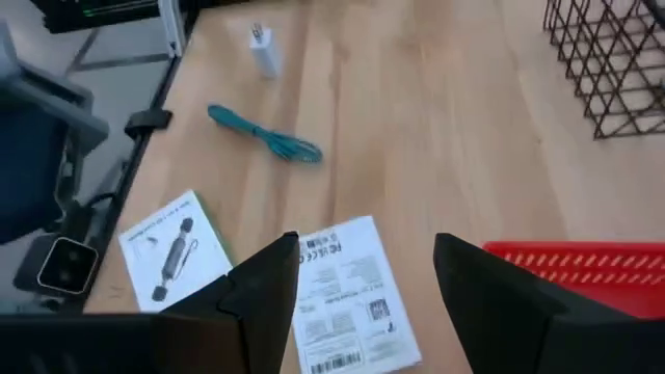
Panning which way, right or left, would bring the red basket at (x=613, y=271) through the centre of the view before it exits? right
After a quarter turn to the right, which edge would the red basket at (x=613, y=271) be closer to, the top or bottom? bottom
